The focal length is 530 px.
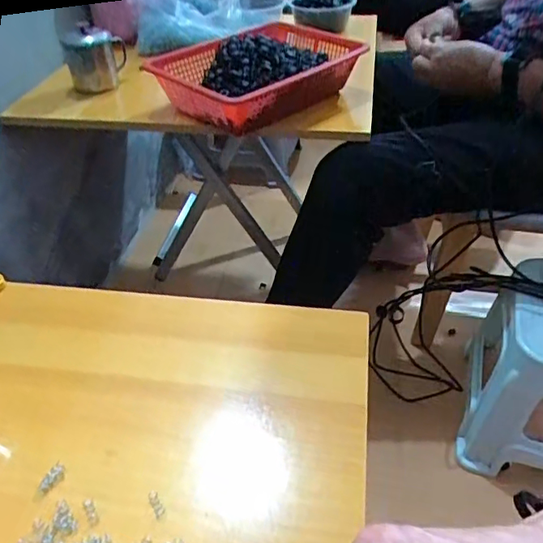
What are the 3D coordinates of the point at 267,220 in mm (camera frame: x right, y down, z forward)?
(-13, -151, 1560)

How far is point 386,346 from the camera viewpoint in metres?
1.046

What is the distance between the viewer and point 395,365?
1.078 m

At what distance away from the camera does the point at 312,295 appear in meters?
1.312

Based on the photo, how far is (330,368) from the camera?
44.2cm

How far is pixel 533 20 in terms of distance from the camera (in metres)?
0.738

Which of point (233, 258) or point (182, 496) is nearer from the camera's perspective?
point (182, 496)

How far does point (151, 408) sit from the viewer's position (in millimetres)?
417

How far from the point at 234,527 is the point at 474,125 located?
0.620 metres

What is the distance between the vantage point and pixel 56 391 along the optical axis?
1.422 ft

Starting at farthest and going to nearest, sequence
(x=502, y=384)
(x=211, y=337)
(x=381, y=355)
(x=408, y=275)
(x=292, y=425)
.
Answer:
(x=408, y=275) > (x=381, y=355) > (x=502, y=384) > (x=211, y=337) > (x=292, y=425)

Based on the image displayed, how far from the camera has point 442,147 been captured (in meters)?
0.771

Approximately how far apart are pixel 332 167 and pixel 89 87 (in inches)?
18.14

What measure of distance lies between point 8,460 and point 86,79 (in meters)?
0.744

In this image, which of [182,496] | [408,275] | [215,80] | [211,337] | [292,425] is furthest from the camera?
[408,275]

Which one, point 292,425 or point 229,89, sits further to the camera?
point 229,89

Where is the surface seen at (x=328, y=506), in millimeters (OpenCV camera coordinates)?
(38, 157, 351)

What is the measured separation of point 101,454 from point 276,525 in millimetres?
139

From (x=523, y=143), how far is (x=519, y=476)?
52.7cm

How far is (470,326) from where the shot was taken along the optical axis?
115.3cm

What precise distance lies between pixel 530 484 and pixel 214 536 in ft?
2.299

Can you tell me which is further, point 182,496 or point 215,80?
point 215,80

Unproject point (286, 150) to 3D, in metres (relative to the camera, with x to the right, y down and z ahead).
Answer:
(0.038, -0.310, 1.341)
